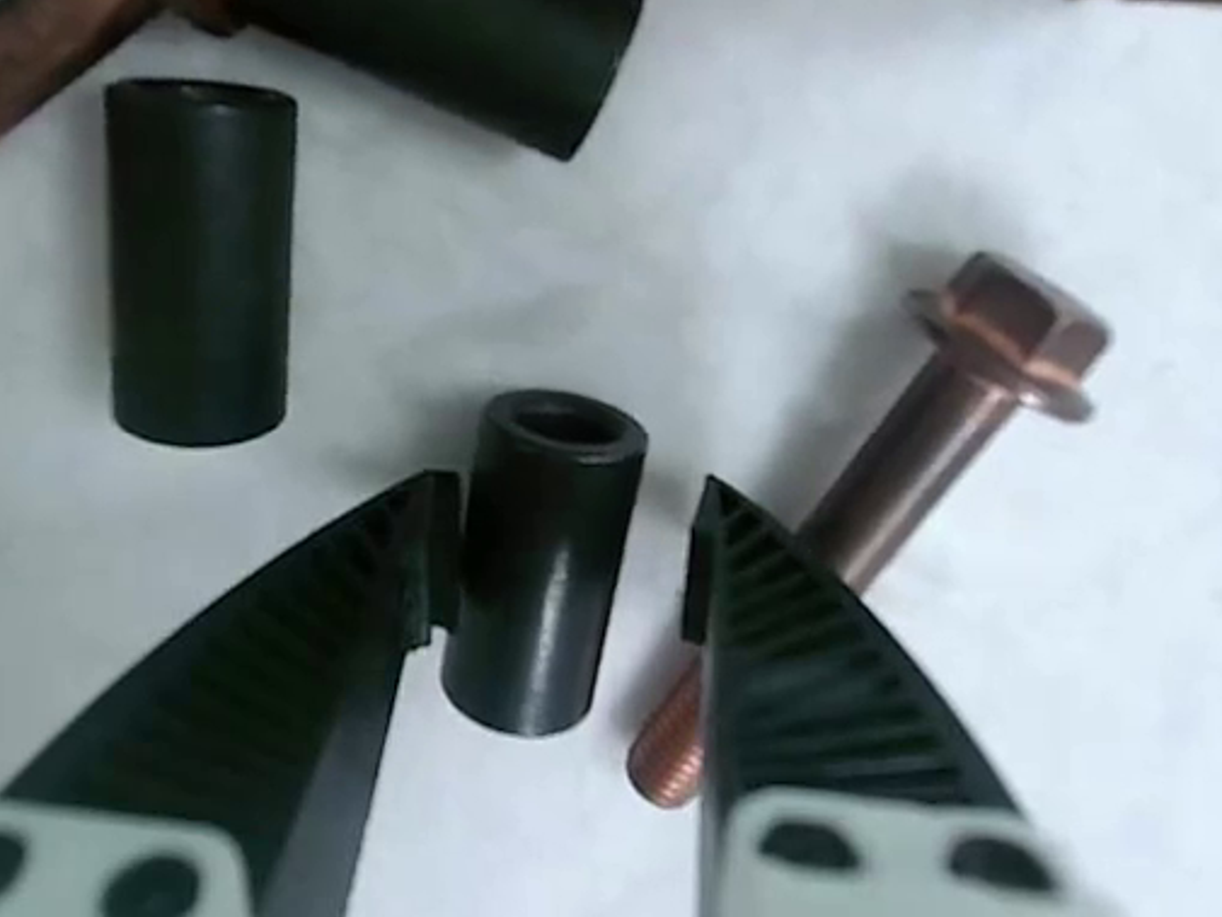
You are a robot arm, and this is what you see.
Is the black sleeve located at (548, 586)'s width bigger than 3 centimeters?
[A] No
[B] Yes
-> A
What's the end-to-end length of the black sleeve located at (548, 586)?
[A] 12 centimeters
[B] 4 centimeters
[C] 8 centimeters
[D] 6 centimeters
-> B
